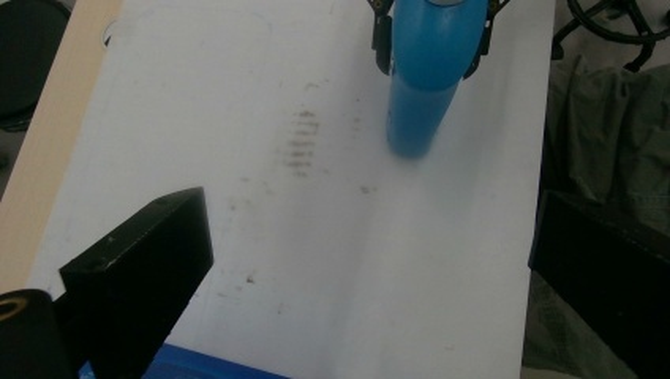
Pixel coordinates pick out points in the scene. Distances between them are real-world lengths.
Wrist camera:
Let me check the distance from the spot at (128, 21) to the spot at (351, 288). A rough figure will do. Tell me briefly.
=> Estimated: 42 cm.
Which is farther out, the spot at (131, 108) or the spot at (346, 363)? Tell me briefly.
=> the spot at (131, 108)
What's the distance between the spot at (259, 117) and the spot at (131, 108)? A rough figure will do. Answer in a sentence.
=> It comes to 16 cm.
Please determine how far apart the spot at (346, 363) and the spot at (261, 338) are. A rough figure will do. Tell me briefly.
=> roughly 8 cm
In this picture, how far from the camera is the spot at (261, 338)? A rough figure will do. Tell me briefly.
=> Maybe 33 cm.
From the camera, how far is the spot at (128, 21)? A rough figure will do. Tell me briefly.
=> Depth: 42 cm.
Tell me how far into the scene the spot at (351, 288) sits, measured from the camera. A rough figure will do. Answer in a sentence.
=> I'd say 33 cm.
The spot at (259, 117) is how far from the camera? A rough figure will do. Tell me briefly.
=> Around 38 cm.
